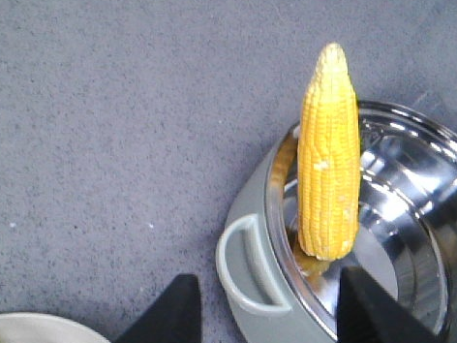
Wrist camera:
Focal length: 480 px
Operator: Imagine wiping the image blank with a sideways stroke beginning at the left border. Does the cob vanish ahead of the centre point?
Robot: no
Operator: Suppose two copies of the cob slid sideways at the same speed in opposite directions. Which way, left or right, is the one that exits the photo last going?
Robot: left
